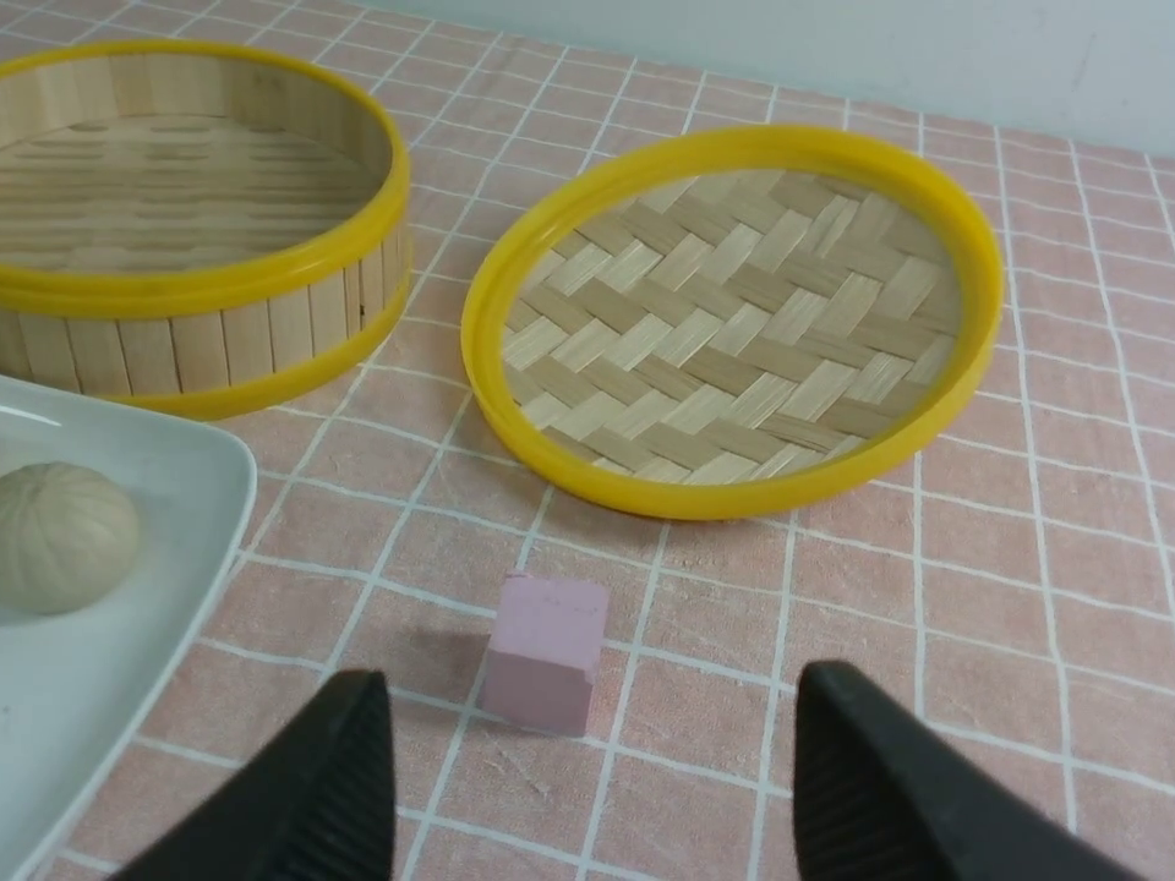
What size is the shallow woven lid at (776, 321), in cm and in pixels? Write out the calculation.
Physical size ≈ 19.2 cm
Edges: (502, 356), (961, 299)
Size in the image = √((961 - 502)² + (356 - 299)²) = 463 px
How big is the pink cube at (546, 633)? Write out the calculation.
Physical size ≈ 4.7 cm
Edges: (531, 726), (556, 580)
Size in the image = √((556 - 531)² + (726 - 580)²) = 148 px
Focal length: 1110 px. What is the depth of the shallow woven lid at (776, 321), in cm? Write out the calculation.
Distance = focal length × physical size / size in the image = 1110 × 19.2 / 463 = 46.0 cm
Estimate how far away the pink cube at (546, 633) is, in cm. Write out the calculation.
Distance = focal length × physical size / size in the image = 1110 × 4.7 / 148 = 35.2 cm
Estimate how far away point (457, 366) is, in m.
0.492
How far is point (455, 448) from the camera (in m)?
0.454
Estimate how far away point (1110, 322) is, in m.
0.563
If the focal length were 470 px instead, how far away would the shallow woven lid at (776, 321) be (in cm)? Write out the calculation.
Distance = focal length × physical size / size in the image = 470 × 19.2 / 463 = 19.5 cm
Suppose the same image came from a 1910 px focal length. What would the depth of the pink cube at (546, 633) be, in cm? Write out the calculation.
Distance = focal length × physical size / size in the image = 1910 × 4.7 / 148 = 60.7 cm
